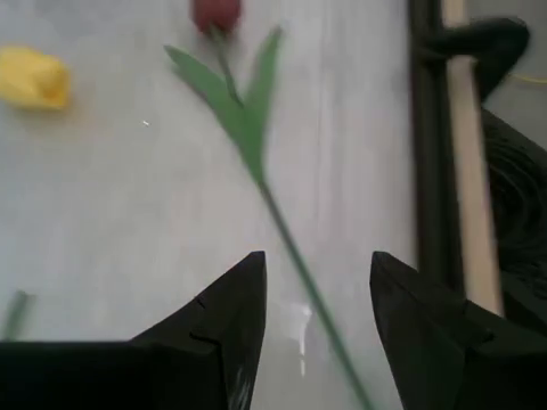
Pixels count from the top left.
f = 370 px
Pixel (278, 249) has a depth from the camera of 19.8 cm.
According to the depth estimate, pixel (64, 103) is 23.0 cm from the camera.
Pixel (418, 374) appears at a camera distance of 7.3 cm.
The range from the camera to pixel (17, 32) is 26.0 cm.
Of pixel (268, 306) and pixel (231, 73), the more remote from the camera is pixel (231, 73).
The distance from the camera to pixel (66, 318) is 18.3 cm.
